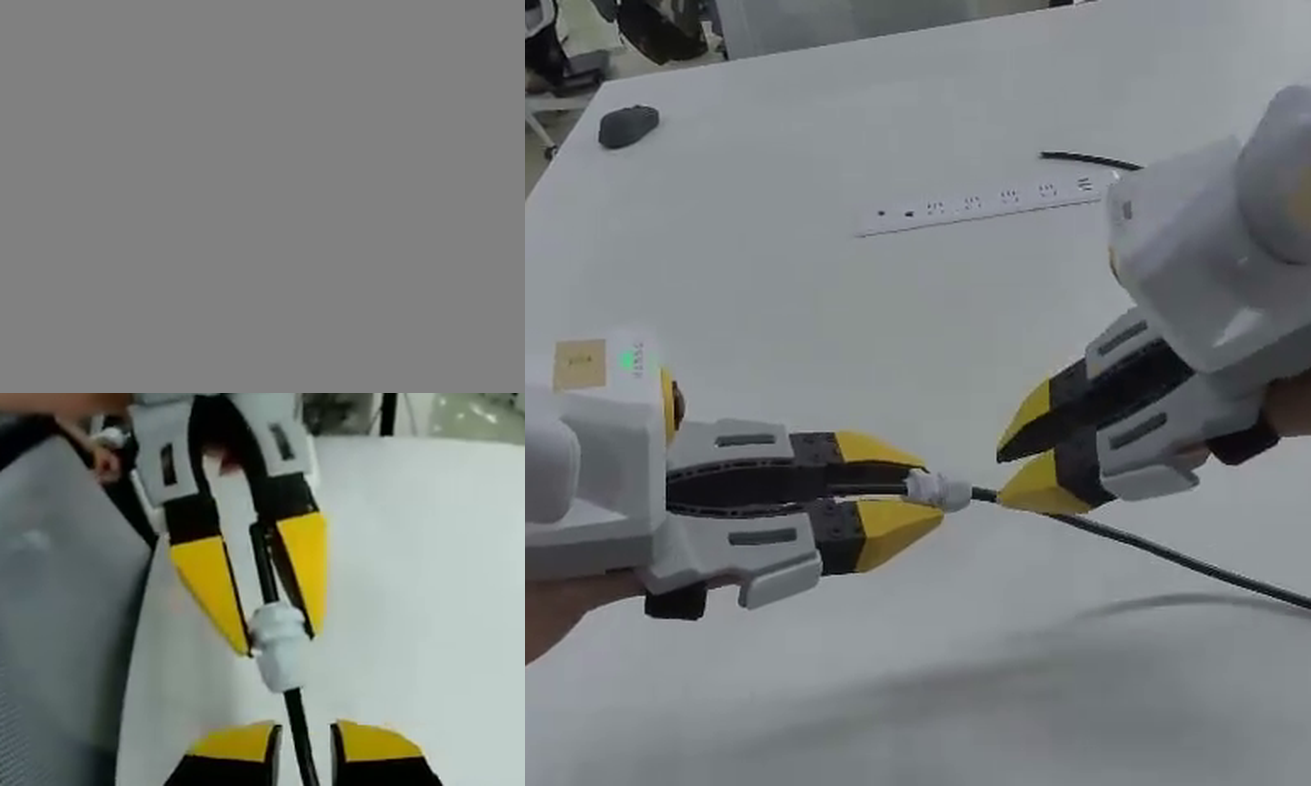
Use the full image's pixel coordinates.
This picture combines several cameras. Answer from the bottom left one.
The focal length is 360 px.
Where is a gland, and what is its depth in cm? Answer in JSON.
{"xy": [277, 637], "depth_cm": 12.2}
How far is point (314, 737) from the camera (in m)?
0.222
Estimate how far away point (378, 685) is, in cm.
25.3
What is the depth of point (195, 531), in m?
0.139
